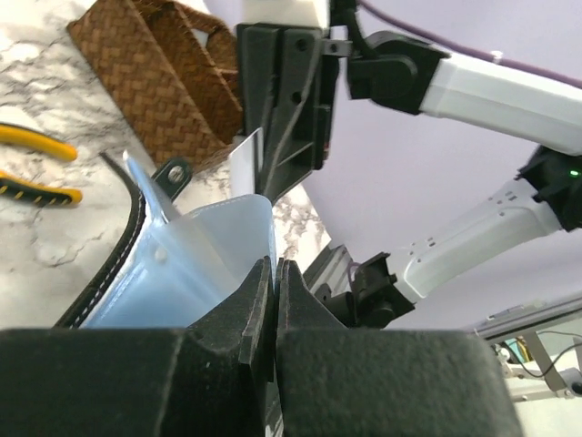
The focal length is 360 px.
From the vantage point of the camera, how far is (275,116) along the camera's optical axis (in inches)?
9.19

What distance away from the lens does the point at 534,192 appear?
1.256 feet

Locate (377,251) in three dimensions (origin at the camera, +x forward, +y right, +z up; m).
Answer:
(0.809, 0.190, -0.065)

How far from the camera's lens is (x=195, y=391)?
0.04m

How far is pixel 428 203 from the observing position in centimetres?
75.1

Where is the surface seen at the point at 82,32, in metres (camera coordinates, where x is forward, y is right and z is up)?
(0.352, -0.211, 0.190)

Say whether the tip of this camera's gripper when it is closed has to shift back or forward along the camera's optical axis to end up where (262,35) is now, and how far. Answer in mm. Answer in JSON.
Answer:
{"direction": "forward", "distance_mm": 80}

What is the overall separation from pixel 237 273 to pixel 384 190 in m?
0.67

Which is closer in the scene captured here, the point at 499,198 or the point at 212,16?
the point at 499,198

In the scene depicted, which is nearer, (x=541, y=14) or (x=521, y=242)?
(x=521, y=242)

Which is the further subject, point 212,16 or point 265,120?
point 212,16

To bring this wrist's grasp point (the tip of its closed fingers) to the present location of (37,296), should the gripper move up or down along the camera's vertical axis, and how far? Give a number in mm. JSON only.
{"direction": "down", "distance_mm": 28}

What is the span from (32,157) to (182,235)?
0.19 metres

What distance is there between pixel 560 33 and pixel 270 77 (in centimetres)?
63.1

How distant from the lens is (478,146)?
2.291 ft

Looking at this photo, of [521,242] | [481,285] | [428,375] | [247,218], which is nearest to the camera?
[428,375]

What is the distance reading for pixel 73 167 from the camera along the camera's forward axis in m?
0.29

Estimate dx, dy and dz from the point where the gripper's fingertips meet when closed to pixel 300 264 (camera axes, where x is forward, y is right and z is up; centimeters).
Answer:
(45.1, 1.8, -5.1)

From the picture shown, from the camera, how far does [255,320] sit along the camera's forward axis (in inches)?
3.29

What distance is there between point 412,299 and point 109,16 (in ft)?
1.51

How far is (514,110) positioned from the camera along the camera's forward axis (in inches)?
12.88

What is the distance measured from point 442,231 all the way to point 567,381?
586 millimetres

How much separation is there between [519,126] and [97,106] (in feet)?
1.35

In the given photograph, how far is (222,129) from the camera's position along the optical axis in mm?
466

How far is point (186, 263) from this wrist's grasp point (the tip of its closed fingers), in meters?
0.04

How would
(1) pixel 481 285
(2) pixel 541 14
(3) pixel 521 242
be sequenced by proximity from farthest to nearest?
(1) pixel 481 285 → (2) pixel 541 14 → (3) pixel 521 242

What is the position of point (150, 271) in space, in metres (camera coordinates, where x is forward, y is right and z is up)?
(0.160, -0.065, -0.022)
